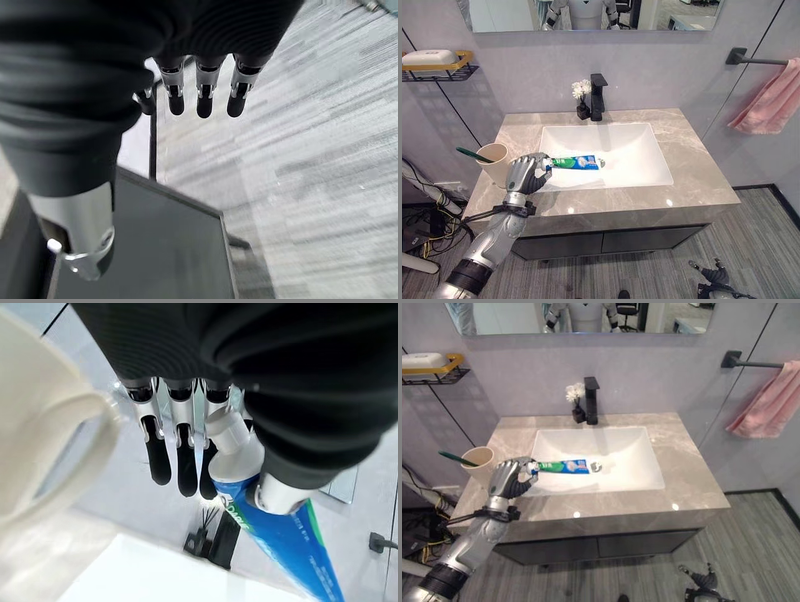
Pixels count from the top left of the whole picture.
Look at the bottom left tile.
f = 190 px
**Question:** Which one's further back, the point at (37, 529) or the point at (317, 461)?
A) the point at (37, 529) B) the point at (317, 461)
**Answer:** A

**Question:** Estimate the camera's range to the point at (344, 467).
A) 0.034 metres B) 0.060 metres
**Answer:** B

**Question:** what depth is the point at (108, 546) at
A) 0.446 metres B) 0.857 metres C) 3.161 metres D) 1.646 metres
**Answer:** A

